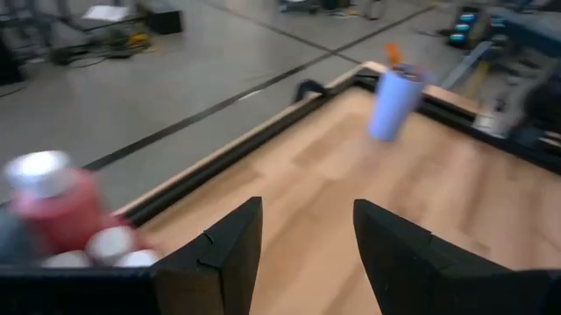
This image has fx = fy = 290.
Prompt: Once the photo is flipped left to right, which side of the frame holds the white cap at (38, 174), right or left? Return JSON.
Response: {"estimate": "right"}

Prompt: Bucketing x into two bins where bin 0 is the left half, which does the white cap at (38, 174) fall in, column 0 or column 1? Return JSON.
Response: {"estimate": "column 0"}

